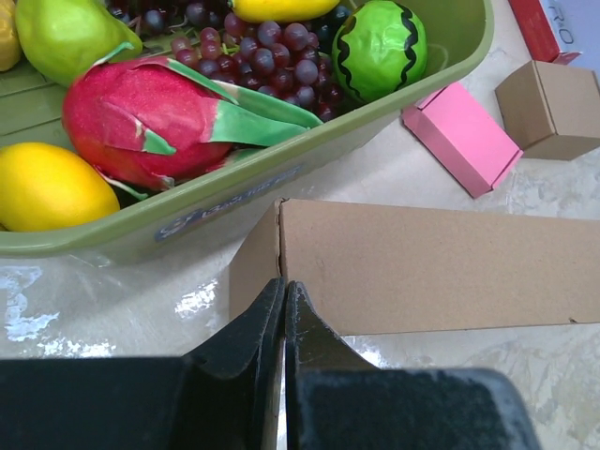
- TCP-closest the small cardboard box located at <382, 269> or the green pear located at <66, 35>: the small cardboard box
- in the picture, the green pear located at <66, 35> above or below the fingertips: above
